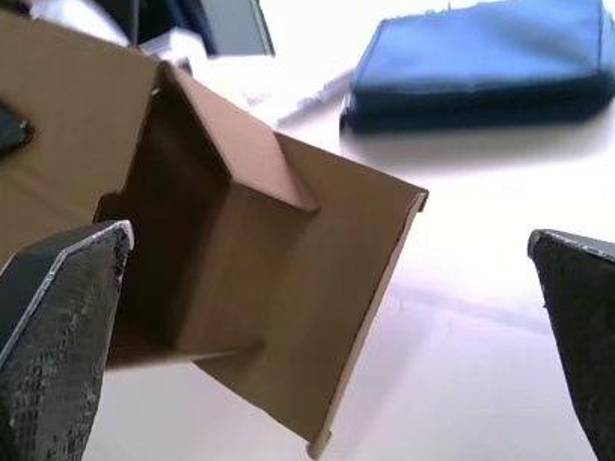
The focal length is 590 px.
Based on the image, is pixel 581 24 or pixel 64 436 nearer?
pixel 64 436

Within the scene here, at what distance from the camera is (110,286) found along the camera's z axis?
0.311 feet

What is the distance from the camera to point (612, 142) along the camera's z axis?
417mm

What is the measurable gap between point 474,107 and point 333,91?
0.670 ft

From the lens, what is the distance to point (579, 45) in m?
0.46

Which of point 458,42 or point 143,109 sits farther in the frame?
point 458,42

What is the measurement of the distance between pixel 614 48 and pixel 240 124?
0.39 meters

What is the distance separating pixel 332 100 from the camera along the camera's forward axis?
2.085 ft

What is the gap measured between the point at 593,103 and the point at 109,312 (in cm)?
44.3

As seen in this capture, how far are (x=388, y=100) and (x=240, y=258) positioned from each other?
34.4cm

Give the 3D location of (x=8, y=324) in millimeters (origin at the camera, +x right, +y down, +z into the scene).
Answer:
(-33, 10, 64)

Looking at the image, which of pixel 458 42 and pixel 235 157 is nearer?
pixel 235 157

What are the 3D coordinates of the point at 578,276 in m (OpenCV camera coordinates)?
(0.040, 0.007, 0.089)

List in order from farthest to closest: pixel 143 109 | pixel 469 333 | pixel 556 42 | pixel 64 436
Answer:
pixel 556 42
pixel 469 333
pixel 143 109
pixel 64 436

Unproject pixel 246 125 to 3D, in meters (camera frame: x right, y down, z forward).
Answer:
(-0.020, -0.035, 0.200)

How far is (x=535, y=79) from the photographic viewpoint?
0.44 meters

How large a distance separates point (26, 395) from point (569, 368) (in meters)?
0.08

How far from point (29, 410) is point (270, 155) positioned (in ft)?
0.49

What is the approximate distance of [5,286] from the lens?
0.07 m

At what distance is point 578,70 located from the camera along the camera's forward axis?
437mm

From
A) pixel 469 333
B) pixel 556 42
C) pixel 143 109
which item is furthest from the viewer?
pixel 556 42

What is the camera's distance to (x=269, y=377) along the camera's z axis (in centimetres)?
21.5

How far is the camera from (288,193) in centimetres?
19.8
